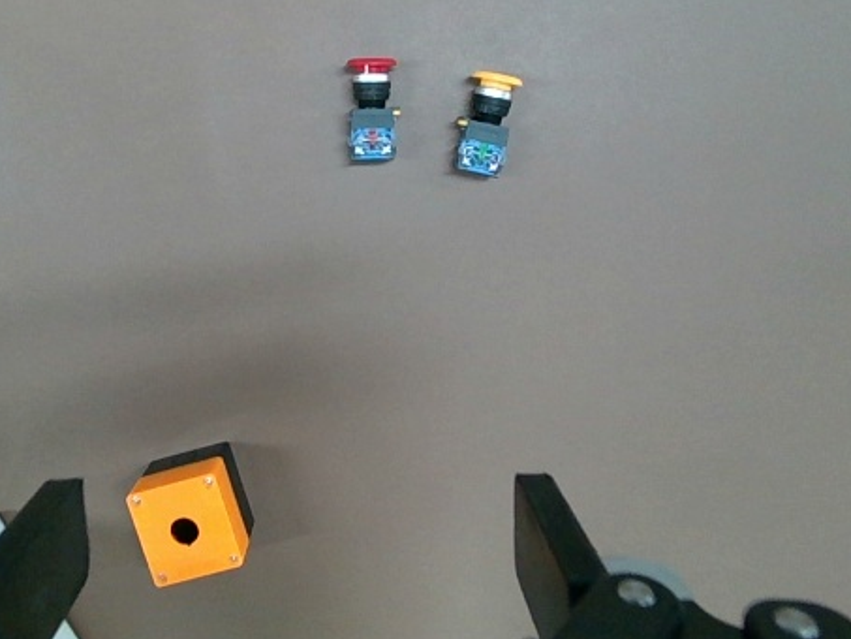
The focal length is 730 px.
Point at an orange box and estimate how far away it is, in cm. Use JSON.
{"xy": [190, 514], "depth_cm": 54.8}
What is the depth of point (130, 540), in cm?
61.8
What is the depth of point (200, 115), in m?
0.579
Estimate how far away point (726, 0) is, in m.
0.557
